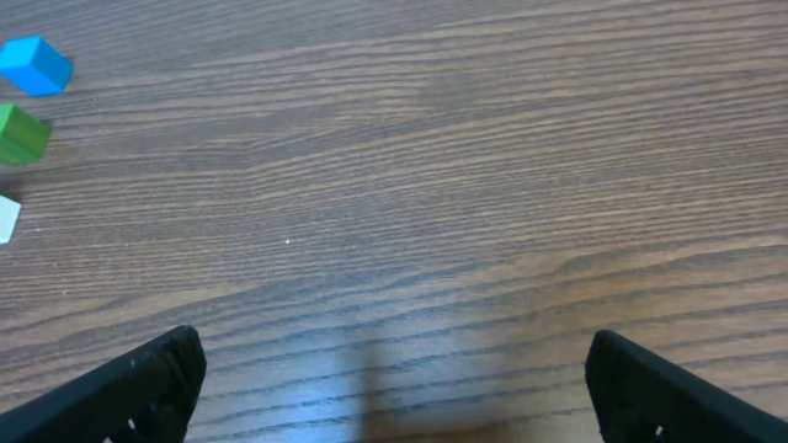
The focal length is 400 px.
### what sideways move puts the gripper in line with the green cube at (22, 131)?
left: 23.7 cm

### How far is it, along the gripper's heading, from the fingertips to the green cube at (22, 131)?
~17.4 cm

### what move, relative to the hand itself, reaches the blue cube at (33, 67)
left: 24.8 cm / up: 4.0 cm / forward: 21.4 cm

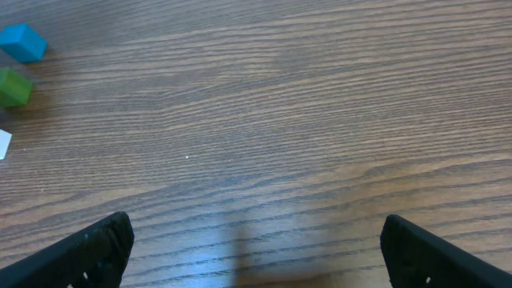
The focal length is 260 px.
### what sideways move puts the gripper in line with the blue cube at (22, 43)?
left: 24.8 cm

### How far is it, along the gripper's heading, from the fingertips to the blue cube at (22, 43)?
~21.4 cm

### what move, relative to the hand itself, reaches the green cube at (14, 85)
left: 23.7 cm / up: 0.7 cm / forward: 17.4 cm

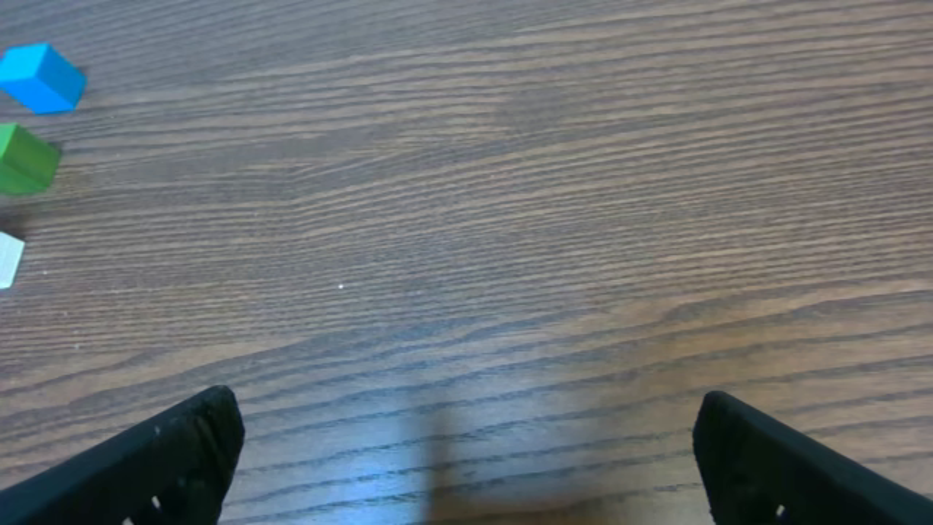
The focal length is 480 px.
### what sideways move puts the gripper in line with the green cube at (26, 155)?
left: 23.7 cm

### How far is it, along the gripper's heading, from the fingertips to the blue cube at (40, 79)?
~21.4 cm

